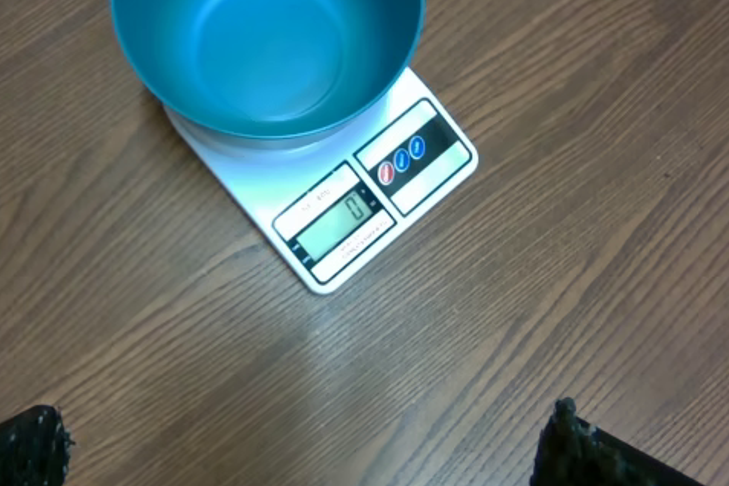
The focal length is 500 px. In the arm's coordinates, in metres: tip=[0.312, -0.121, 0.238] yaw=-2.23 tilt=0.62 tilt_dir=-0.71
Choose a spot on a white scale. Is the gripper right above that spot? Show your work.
White scale: pixel (335, 190)
Going straight down, the gripper lands at: (293, 367)
Error right in the image ≈ 0.026 m
Error up in the image ≈ 0.118 m
Image right, in the arm's axes = (cos(yaw), sin(yaw)) = (cos(-2.23), sin(-2.23)) = (-0.612, -0.790)
Image up, in the arm's axes = (-sin(yaw), cos(yaw)) = (0.790, -0.612)
Move = error right · image right + error up · image up = 0.026 · (-0.612, -0.790) + 0.118 · (0.790, -0.612) = (0.077, -0.093) m
New position = tip + move = (0.312, -0.121) + (0.077, -0.093) = (0.389, -0.214) m
Length of the move = √(0.077² + (-0.093)²) = 0.121 m
Lined up (within 0.02 m)? 0.121 ≥ 0.02, so no
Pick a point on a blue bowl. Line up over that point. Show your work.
Blue bowl: pixel (268, 58)
Going straight down, the gripper lands at: (293, 367)
Error right in the image ≈ -0.021 m
Error up in the image ≈ 0.199 m
Image right, in the arm's axes = (cos(yaw), sin(yaw)) = (cos(-2.23), sin(-2.23)) = (-0.612, -0.790)
Image up, in the arm's axes = (-sin(yaw), cos(yaw)) = (0.790, -0.612)
Move = error right · image right + error up · image up = -0.021 · (-0.612, -0.790) + 0.199 · (0.790, -0.612) = (0.170, -0.105) m
New position = tip + move = (0.312, -0.121) + (0.170, -0.105) = (0.482, -0.226) m
Length of the move = √(0.170² + (-0.105)²) = 0.200 m
Lined up before the move (within 0.02 m)? 0.200 ≥ 0.02, so no
